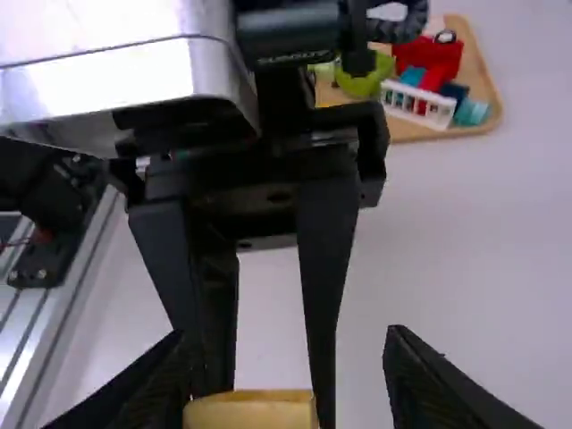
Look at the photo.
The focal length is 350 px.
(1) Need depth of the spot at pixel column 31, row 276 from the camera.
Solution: ~39.7 cm
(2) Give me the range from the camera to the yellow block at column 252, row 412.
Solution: ~8.3 cm
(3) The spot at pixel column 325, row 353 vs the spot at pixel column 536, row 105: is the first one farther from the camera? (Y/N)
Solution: N
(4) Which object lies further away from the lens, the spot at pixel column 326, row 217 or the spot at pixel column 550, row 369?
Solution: the spot at pixel column 550, row 369
